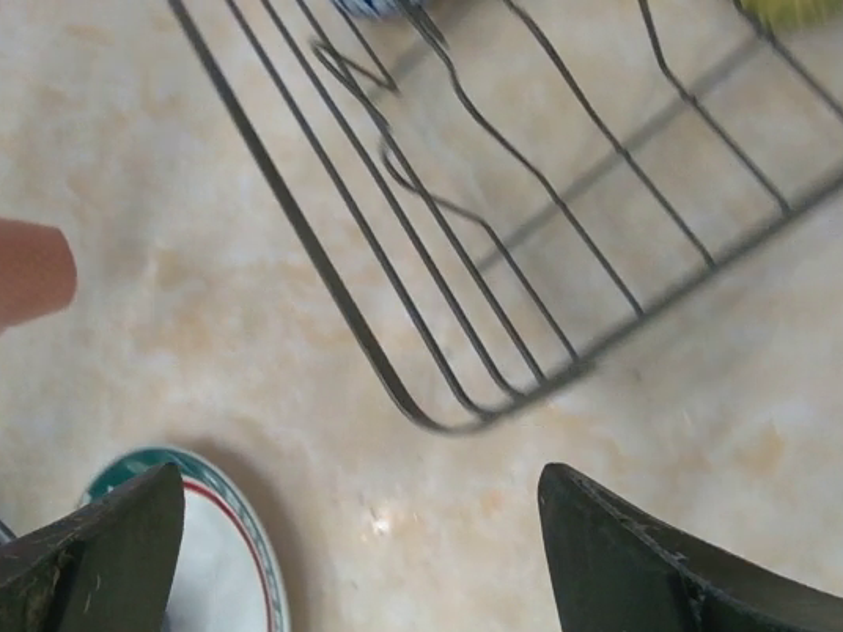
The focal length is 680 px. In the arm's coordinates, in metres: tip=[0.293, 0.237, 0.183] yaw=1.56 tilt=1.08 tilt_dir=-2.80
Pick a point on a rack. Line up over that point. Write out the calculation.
Rack: pixel (515, 227)
Spot straight below the gripper: (580, 468)
Error right in the image: about -0.025 m
Error up in the image: about 0.111 m
Image right, in the arm's axes = (cos(yaw), sin(yaw)) = (cos(1.56), sin(1.56)) = (0.011, 1.000)
Image up, in the arm's axes = (-sin(yaw), cos(yaw)) = (-1.000, 0.011)
Move = error right * image right + error up * image up = -0.025 * (0.011, 1.000) + 0.111 * (-1.000, 0.011) = (-0.111, -0.024) m
Target = tip + move = (0.293, 0.237) + (-0.111, -0.024) = (0.182, 0.213) m
Distance to move = sqrt((-0.111)^2 + (-0.024)^2) = 0.114 m
Lined up to begin with (within 0.02 m)? 0.114 >= 0.02, so no
